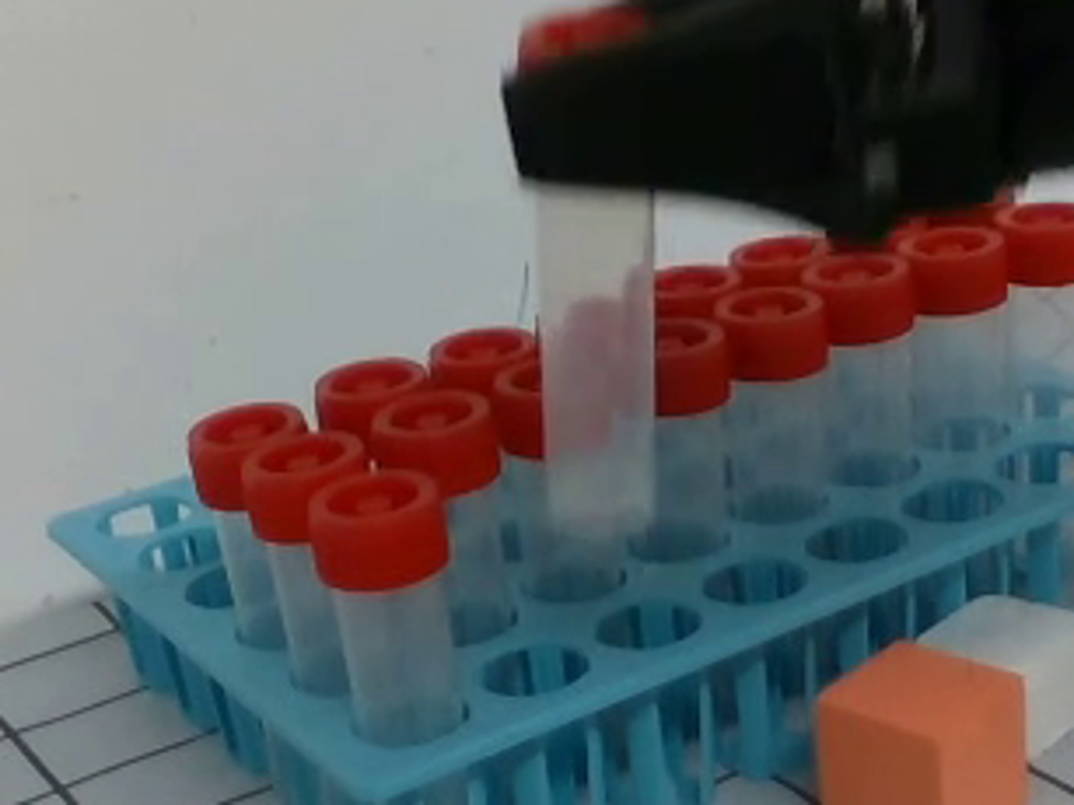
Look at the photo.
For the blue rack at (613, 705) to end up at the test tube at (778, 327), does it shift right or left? Right.
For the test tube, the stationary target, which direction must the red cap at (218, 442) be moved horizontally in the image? Right.
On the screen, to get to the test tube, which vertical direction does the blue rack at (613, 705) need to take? Up.
